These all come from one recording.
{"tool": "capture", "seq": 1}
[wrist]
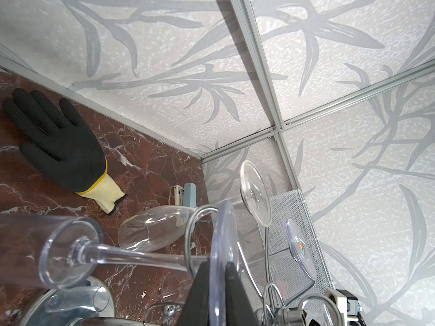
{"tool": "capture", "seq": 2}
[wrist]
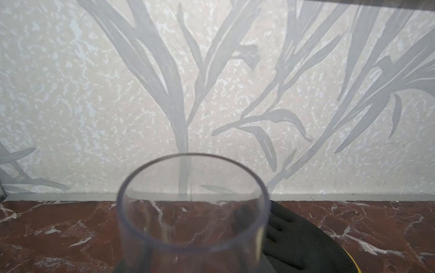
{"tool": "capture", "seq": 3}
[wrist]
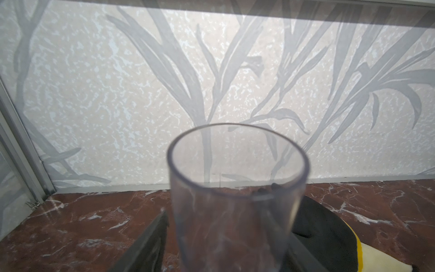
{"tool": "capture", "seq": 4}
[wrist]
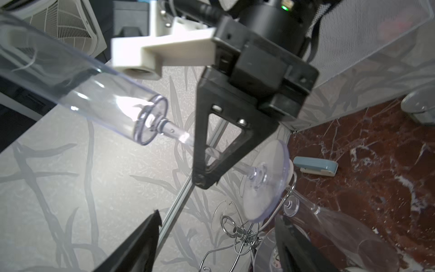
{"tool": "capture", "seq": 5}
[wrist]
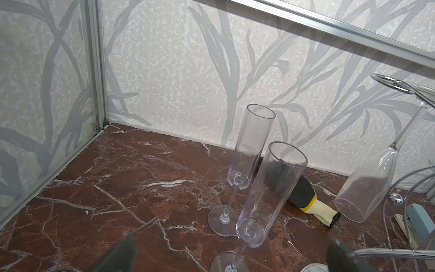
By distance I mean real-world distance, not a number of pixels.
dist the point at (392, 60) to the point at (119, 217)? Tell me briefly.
Best guess: 76.9 centimetres.
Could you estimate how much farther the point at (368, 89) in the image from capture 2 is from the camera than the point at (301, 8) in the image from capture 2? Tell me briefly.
Estimated 8.7 centimetres.
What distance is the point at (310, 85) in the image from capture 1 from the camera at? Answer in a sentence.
That's 64.2 centimetres.
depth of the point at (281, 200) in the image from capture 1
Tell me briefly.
Estimated at 69.1 centimetres.
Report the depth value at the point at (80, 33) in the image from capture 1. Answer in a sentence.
The camera is 34.1 centimetres from the point at (80, 33) in the image from capture 1.
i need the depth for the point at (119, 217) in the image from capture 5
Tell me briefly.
Roughly 38.2 centimetres.
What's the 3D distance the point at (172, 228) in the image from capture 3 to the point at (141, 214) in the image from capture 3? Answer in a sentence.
My estimate is 7.4 centimetres.
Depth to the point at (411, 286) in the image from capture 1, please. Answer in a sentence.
It's about 59.5 centimetres away.
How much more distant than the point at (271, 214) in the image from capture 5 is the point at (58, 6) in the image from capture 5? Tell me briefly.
Around 19.3 centimetres deeper.
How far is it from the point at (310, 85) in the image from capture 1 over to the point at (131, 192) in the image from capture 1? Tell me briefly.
Approximately 63.0 centimetres.
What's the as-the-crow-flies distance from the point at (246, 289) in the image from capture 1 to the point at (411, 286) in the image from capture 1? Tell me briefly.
About 51.5 centimetres.
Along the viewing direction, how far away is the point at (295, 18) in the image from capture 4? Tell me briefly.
Depth: 10.7 centimetres.
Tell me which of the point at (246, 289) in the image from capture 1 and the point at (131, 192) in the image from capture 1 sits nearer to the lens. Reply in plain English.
Should be the point at (131, 192) in the image from capture 1.
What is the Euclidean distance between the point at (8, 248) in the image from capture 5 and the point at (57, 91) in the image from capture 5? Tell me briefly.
Estimated: 30.5 centimetres.
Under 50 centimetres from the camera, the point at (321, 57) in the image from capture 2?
yes
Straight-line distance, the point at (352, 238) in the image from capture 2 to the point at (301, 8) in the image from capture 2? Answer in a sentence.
I get 38.0 centimetres.
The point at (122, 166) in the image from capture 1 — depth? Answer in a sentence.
It's roughly 48.0 centimetres from the lens.
